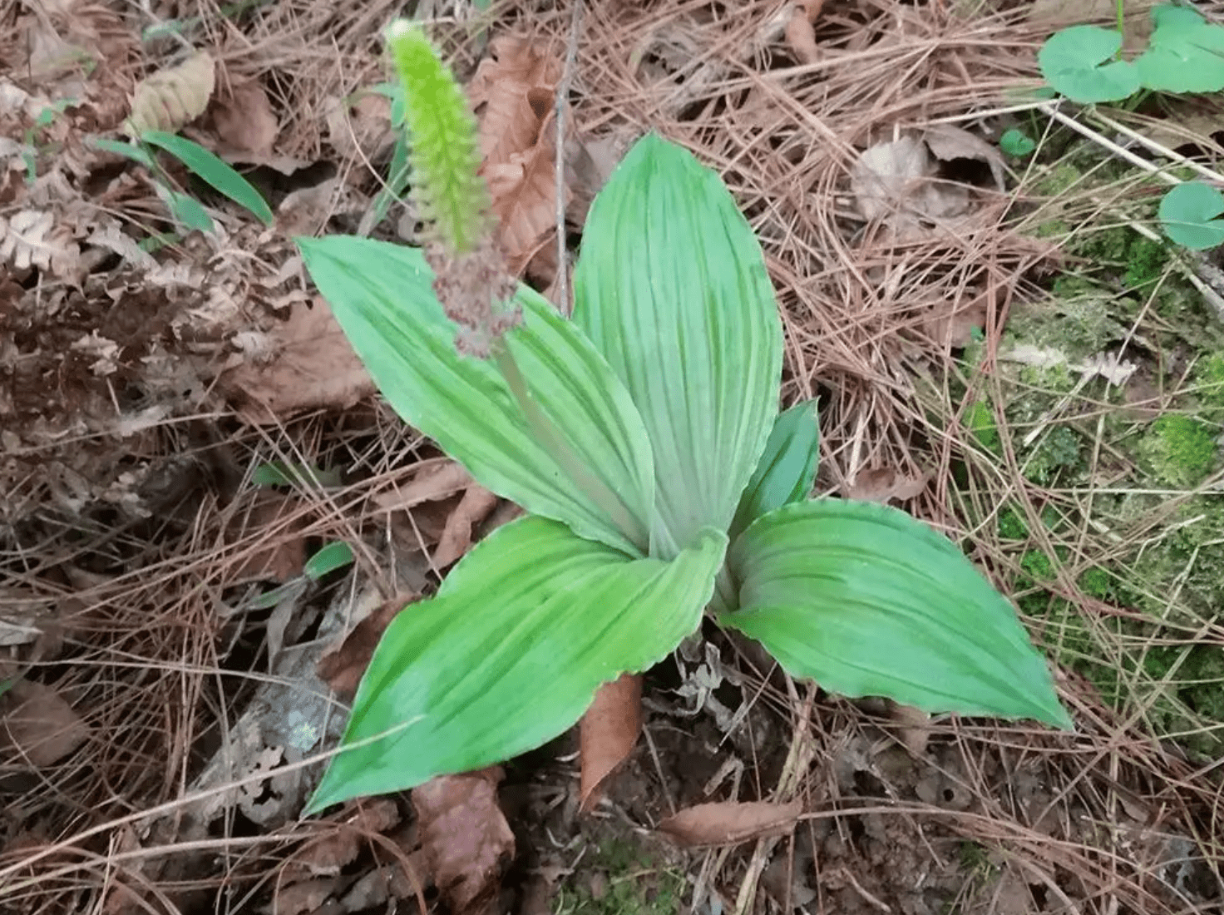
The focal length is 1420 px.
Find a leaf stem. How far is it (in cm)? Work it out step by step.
Pixel: (565, 451)
Edges: (493, 345), (645, 551)
Size in pixels = √((645 − 493)² + (551 − 345)²) = 256 px
Actual size ≈ 6.8 cm
Distance = focal length × actual size / size in pixels = 1420 × 6.8 / 256 = 37.7 cm
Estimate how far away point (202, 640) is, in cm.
46.1
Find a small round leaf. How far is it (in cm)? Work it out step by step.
Pixel: (1087, 65)
Edges: (1042, 46), (1138, 86)
Size in pixels = √((1138 − 1042)² + (86 − 46)²) = 104 px
Actual size ≈ 3.6 cm
Distance = focal length × actual size / size in pixels = 1420 × 3.6 / 104 = 49.2 cm
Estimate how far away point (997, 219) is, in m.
0.50
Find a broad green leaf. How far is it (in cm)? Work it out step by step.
Pixel: (684, 328)
Edges: (651, 134), (718, 526)
Size in pixels = √((718 − 651)² + (526 − 134)²) = 398 px
Actual size ≈ 11.4 cm
Distance = focal length × actual size / size in pixels = 1420 × 11.4 / 398 = 40.7 cm
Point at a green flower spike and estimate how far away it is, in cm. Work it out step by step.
Pixel: (451, 196)
Edges: (410, 22), (491, 353)
Size in pixels = √((491 − 410)² + (353 − 22)²) = 341 px
Actual size ≈ 7.5 cm
Distance = focal length × actual size / size in pixels = 1420 × 7.5 / 341 = 31.2 cm
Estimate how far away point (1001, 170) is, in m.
0.51
